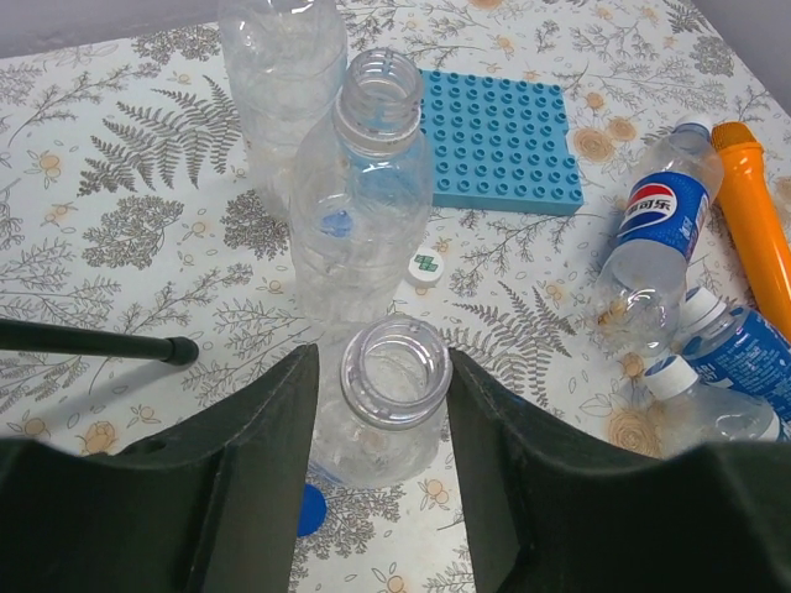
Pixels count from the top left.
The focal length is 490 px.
Which vertical edge of the frame is not the closest one to the white cap near (671,376), right or left?
Options: right | left
=> left
Which is horizontally closer to the image's right edge, the blue cap near (314,505) or the white cap near (671,376)?
Options: the blue cap | the white cap
=> the white cap
If the camera were pointing due south, would the blue cap near (314,505) be west or east of the blue-labelled bottle near (734,349)?
Options: west | east
=> east
After applying np.flipud to the image, which would appear lower, the blue-labelled bottle near (734,349) or the blue cap near (314,505)?
Options: the blue cap | the blue-labelled bottle
=> the blue-labelled bottle
